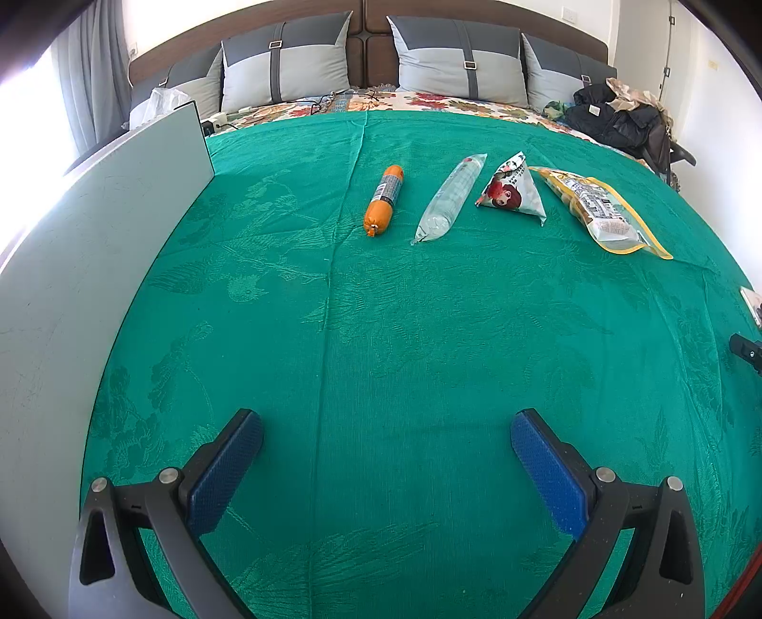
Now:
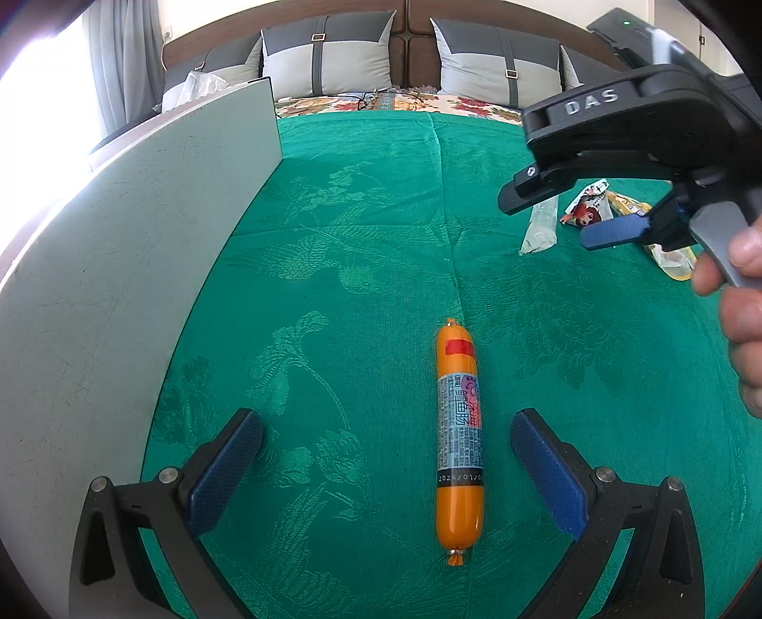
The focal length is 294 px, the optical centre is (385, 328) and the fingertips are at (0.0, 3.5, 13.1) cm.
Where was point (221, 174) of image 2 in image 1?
[143, 203]
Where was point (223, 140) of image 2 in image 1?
[143, 173]
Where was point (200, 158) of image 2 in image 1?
[121, 193]
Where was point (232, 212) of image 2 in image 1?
[156, 235]
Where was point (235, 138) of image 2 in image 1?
[156, 168]
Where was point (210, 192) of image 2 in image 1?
[133, 222]
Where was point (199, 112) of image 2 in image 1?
[116, 153]
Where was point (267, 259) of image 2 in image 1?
[178, 276]
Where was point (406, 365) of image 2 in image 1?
[267, 366]
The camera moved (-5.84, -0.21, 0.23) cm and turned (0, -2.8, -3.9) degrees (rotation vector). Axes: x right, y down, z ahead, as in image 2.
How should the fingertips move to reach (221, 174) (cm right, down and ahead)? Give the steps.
In image 1: (143, 203)
Lens distortion: too large to triangulate
Depth by eye: about 15.8 cm
Right of the camera: about -11.3 cm
Down from the camera: about -10.6 cm
Offset = (right, down, depth) - fingertips = (-11.3, -10.6, 15.8) - (0.0, 3.5, 13.1) = (-11.3, -14.1, 2.7) cm
Between the fingers? no
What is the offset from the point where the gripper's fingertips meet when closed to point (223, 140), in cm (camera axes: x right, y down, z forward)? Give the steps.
In image 1: (143, 173)
Lens distortion: too large to triangulate
Depth by eye: about 15.0 cm
Right of the camera: about -11.3 cm
Down from the camera: about -13.1 cm
Offset = (right, down, depth) - fingertips = (-11.3, -13.1, 15.0) - (0.0, 3.5, 13.1) = (-11.3, -16.6, 1.9) cm
Between the fingers? no
